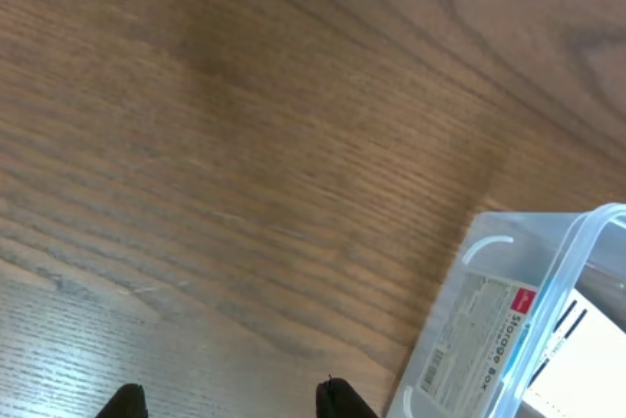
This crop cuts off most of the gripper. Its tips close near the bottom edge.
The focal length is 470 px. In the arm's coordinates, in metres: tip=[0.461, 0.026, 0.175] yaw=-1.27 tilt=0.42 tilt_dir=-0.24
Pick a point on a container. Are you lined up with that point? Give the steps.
Container: pixel (608, 252)
Spot straight below the gripper: (183, 265)
Gap right in the picture ≈ 0.302 m
Gap up in the picture ≈ 0.001 m
Picture right, in the arm's axes = (cos(yaw), sin(yaw)) = (cos(-1.27), sin(-1.27)) = (0.296, -0.955)
Picture up, in the arm's axes = (-sin(yaw), cos(yaw)) = (0.955, 0.296)
Move = gap right * picture right + gap up * picture up = 0.302 * (0.296, -0.955) + 0.001 * (0.955, 0.296) = (0.090, -0.288) m
Target = tip + move = (0.461, 0.026) + (0.090, -0.288) = (0.551, -0.262) m
Length of the move = sqrt(0.090^2 + (-0.288)^2) = 0.302 m
Lined up (within 0.02 m)? 0.302 >= 0.02, so no
